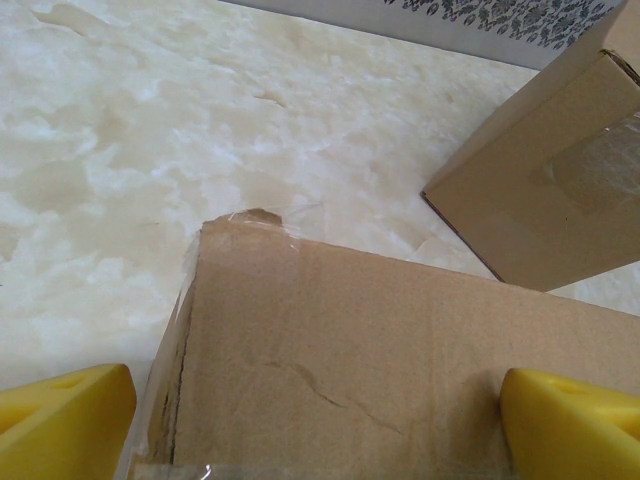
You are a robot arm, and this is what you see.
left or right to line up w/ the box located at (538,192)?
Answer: Easy: right.
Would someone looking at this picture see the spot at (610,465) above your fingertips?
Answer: No.
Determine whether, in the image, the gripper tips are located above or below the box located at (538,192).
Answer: The gripper tips appear below the box located at (538,192) in the image.
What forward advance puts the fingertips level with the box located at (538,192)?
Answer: 20.3 centimeters along the approach axis.
